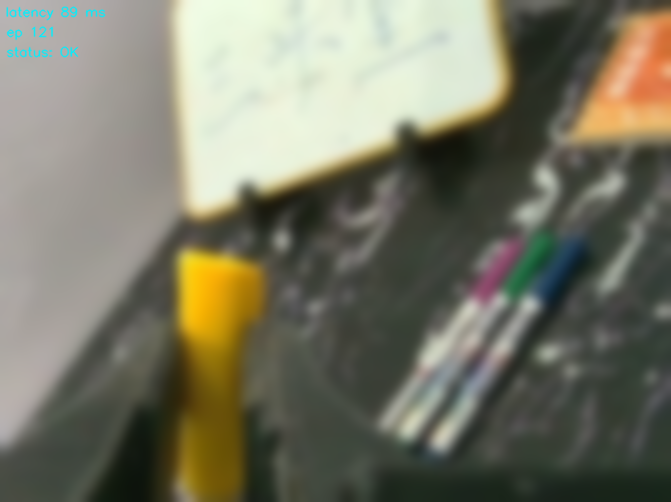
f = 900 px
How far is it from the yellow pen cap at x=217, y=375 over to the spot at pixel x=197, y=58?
647 millimetres.
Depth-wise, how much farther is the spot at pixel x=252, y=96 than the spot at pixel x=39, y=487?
635 millimetres.
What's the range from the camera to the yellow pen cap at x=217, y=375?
145 millimetres.
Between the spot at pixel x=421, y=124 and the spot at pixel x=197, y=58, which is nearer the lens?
The spot at pixel x=421, y=124.
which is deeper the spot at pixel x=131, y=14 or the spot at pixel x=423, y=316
The spot at pixel x=131, y=14.
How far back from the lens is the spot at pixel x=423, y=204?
598 millimetres.
